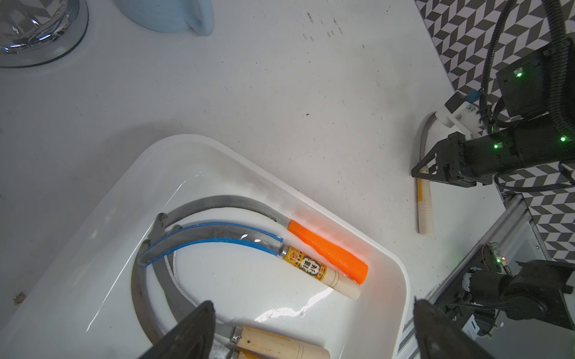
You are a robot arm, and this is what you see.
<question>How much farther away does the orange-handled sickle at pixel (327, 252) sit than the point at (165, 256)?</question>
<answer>About 6 cm</answer>
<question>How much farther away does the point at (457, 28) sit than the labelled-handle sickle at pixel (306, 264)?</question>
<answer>About 19 cm</answer>
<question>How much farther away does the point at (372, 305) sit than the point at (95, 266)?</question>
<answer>About 10 cm</answer>
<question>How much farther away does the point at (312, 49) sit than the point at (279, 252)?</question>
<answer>About 8 cm</answer>
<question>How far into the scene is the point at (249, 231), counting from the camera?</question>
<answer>About 27 cm</answer>
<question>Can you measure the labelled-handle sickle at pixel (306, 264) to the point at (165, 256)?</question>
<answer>About 17 cm</answer>
